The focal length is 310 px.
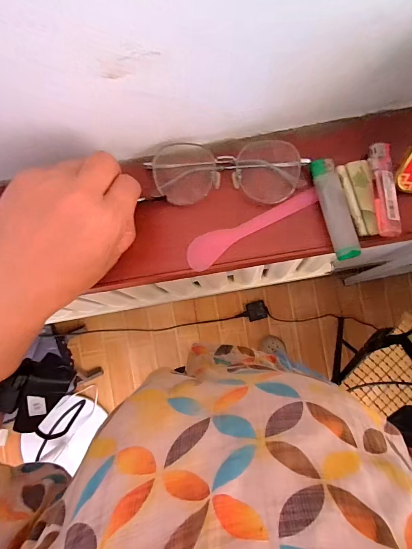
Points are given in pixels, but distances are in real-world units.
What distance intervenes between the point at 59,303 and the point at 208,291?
0.611 meters

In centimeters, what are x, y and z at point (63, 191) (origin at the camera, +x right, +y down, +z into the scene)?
(-8.8, -4.9, 21.4)

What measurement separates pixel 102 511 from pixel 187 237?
224 mm

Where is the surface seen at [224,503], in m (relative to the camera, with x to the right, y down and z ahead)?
(0.011, 0.136, 0.169)

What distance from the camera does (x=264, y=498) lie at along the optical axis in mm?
173

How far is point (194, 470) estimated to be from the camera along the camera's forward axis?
19.5 centimetres

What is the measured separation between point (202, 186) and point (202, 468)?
0.224 meters

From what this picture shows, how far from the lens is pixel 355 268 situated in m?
1.239

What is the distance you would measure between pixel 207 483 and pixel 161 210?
0.220 meters

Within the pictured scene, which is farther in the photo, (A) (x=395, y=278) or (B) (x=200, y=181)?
(A) (x=395, y=278)

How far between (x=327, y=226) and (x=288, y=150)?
7.1 centimetres

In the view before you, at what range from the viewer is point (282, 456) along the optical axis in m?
0.198

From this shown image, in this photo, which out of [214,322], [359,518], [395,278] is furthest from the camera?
[214,322]

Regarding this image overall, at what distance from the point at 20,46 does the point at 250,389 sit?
0.745 m

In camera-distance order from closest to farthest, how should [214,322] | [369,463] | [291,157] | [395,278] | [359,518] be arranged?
[359,518], [369,463], [291,157], [395,278], [214,322]

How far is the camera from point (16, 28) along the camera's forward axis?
65.2 cm

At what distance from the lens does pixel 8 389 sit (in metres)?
0.246

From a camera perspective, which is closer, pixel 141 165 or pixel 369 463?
pixel 369 463

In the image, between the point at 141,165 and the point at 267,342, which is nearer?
the point at 141,165

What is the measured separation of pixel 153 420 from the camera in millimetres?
241

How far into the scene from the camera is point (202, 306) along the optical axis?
139.6cm

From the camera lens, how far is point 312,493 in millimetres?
174

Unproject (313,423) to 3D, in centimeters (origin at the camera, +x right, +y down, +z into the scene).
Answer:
(8.2, 11.4, 22.0)
